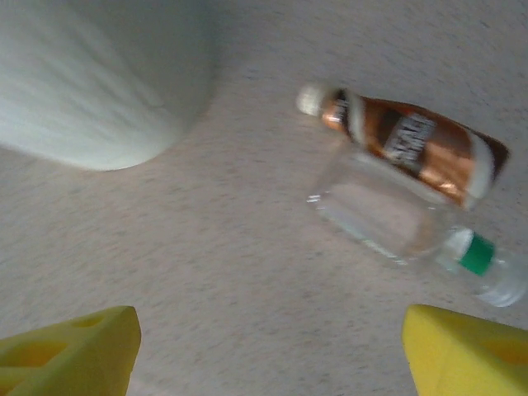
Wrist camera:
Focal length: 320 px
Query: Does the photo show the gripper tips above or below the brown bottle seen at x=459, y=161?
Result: Below.
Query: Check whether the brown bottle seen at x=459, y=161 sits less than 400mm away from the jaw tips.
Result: Yep.
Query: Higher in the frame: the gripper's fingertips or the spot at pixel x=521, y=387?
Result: The gripper's fingertips.
